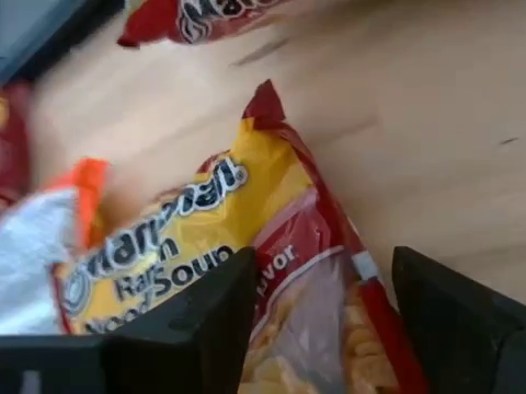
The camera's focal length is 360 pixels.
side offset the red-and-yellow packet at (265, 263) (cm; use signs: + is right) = -1.9
